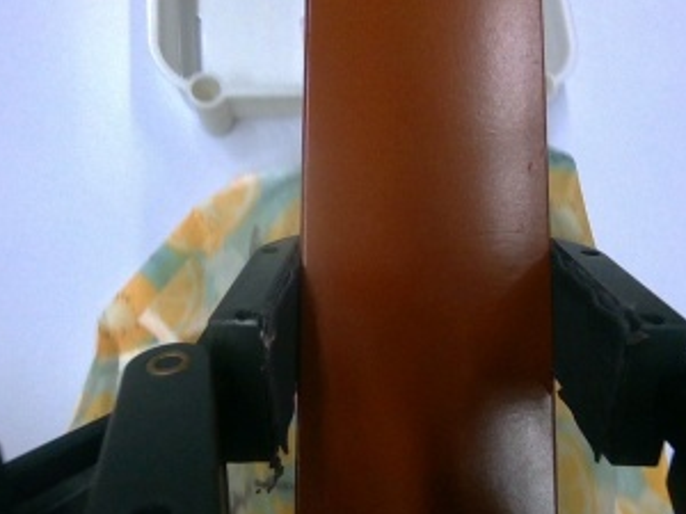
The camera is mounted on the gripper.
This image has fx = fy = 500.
What's the camera depth reading for the spot at (90, 12)? 25.8 centimeters
Tell me which of the spot at (273, 74) and the spot at (463, 282) sits nearer to the lens. the spot at (463, 282)
Can you tell how far the spot at (565, 250) is from the camera? 8.4 centimeters
Tell me how far into the scene the spot at (394, 423) sits, measured from the camera. 7.9 centimeters
What is the depth value of the spot at (399, 23)? 8.4 centimeters
